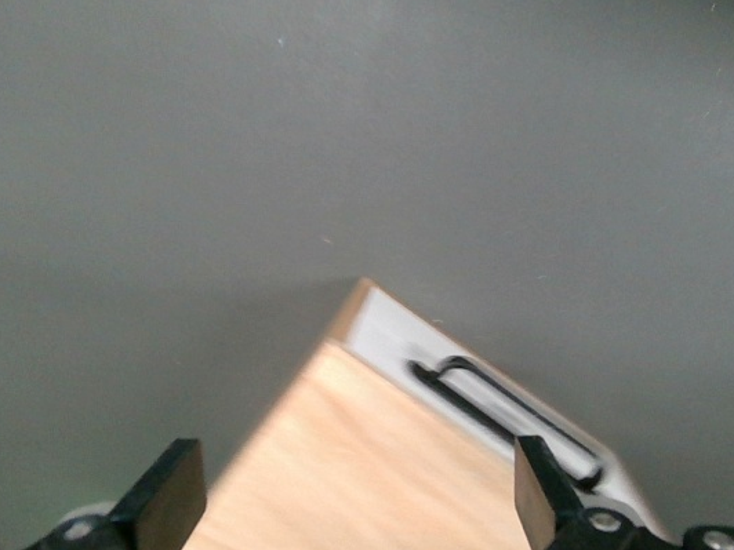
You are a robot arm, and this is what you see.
Prompt: Compute the depth of point x=226, y=484 in camera coordinates. Measure in millimetres. Roughly is fine. Leave out the unit.
Response: 411

Prompt: Compute the depth of point x=478, y=480 in camera coordinates. Measure in millimetres. Roughly is fine. Leave out the unit.
Response: 388

Prompt: Compute the depth of point x=727, y=230 in camera coordinates. Measure in millimetres. Roughly is fine. Leave out the unit.
Response: 523

